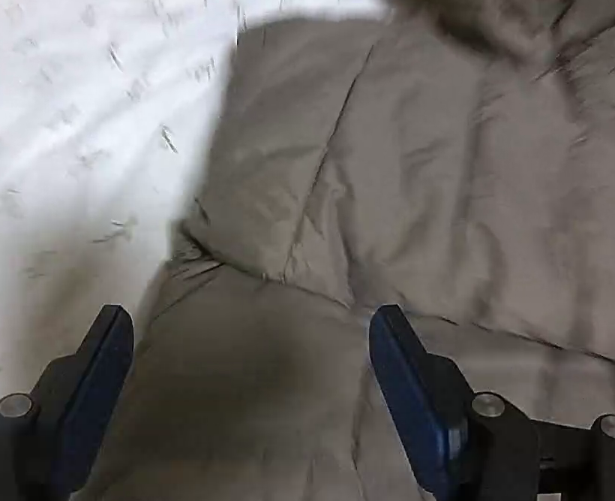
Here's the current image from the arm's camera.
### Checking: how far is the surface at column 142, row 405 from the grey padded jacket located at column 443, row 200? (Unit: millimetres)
Roughly 163 mm in a straight line.

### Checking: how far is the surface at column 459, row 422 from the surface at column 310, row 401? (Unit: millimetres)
Roughly 120 mm in a straight line.

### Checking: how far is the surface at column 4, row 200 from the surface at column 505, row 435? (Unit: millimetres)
Roughly 269 mm in a straight line.

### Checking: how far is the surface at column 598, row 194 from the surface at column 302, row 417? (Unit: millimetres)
Roughly 212 mm in a straight line.

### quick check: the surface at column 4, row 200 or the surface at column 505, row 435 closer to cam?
The surface at column 505, row 435 is nearer the lens.

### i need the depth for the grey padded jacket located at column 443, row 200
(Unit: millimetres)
Estimated at 213 mm.

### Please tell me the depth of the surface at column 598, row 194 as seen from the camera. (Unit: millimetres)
241 mm, roughly.

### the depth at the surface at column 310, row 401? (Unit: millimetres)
I'd estimate 188 mm.

